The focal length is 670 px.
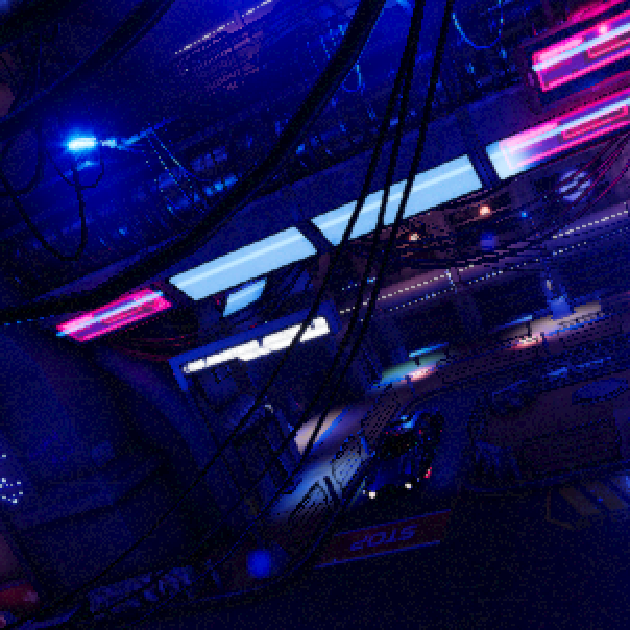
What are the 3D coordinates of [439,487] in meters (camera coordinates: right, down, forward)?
(4.20, 5.79, 21.53)

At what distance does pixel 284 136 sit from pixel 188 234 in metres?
0.87

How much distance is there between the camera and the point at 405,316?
131 feet

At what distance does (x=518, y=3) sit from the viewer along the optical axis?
15.7m

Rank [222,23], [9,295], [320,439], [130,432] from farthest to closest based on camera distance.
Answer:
[222,23]
[320,439]
[130,432]
[9,295]

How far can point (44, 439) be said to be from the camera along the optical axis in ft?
76.0

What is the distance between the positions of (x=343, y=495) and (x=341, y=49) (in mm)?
21722

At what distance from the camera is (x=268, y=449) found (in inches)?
1053

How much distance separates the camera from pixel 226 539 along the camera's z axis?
24.4 meters

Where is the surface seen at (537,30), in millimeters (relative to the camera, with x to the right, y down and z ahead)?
(5143, -6432, 15443)

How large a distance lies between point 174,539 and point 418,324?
68.7ft

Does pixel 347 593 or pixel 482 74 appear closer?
pixel 482 74

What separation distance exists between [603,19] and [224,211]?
44.4ft

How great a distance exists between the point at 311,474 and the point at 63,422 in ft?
32.3

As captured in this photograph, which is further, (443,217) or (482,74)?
(443,217)

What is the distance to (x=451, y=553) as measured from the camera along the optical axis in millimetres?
17144

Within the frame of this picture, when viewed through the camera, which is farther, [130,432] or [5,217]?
[130,432]

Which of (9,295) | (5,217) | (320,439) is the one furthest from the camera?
(320,439)

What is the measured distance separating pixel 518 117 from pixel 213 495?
1620 cm

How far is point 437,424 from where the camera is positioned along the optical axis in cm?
2459

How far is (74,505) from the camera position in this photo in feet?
73.9

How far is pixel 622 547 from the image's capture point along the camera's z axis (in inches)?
560

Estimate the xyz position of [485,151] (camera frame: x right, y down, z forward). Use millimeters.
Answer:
(4242, -3957, 16454)
